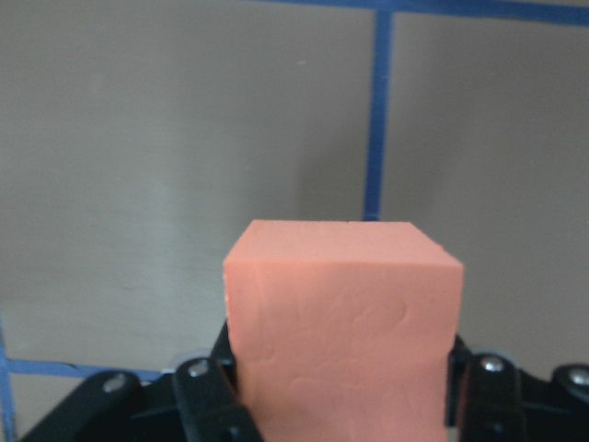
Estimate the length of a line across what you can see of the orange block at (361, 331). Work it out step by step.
True size ~ 6.2 cm
Opposite edges: (229, 331), (456, 331)
Size in pixels = 456 - 229 = 227 px
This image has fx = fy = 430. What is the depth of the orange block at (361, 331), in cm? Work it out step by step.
Depth = focal length * true size / size in pixels = 430 * 6.2 / 227 = 11.7 cm
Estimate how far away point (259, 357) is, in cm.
11.8
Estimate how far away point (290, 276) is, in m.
0.11
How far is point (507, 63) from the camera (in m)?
0.24
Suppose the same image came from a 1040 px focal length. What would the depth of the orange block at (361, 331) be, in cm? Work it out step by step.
Depth = focal length * true size / size in pixels = 1040 * 6.2 / 227 = 28.4 cm
